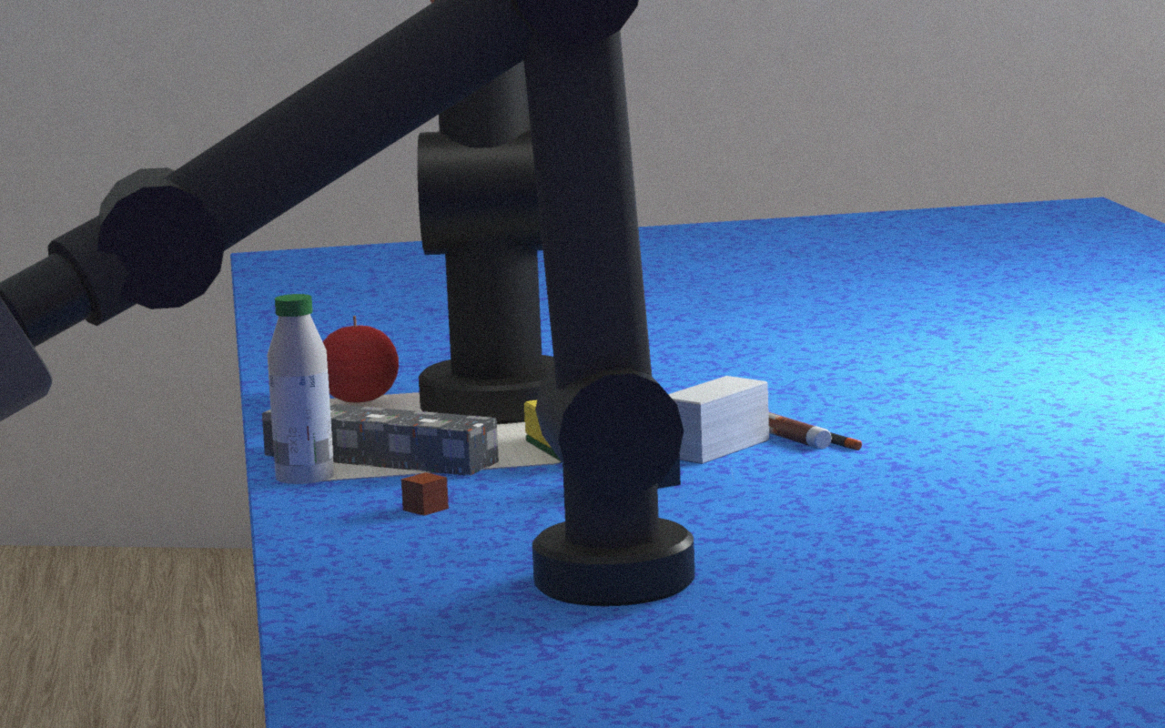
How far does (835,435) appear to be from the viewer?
2185mm

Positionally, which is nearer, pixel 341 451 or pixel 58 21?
pixel 341 451

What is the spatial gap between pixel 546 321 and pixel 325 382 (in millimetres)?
643

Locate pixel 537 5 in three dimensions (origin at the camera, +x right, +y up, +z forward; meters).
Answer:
(-0.029, 0.232, 1.693)

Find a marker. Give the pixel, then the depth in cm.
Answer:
(799, 431), 218.6 cm

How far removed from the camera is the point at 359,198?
482.9 centimetres

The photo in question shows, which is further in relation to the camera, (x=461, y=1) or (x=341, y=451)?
(x=341, y=451)

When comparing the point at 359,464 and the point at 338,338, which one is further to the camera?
the point at 338,338

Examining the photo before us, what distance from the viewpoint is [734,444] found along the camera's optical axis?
2.171m

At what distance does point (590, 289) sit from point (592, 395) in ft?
0.232

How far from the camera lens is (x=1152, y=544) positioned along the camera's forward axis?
1871mm

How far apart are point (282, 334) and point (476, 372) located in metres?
0.259

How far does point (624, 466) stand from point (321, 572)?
26.0 cm

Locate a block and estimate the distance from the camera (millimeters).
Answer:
(424, 493), 2022 millimeters

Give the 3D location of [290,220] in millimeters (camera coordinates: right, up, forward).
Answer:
(-542, 267, 4863)

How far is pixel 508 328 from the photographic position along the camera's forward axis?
7.589ft

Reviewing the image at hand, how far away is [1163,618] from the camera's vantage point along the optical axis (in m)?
1.708

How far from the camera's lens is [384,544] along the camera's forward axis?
1951mm

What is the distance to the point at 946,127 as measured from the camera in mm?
4605
